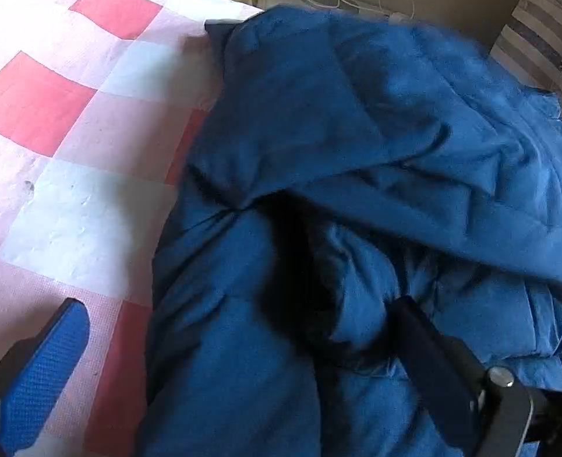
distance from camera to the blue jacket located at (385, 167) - 11.5 centimetres.
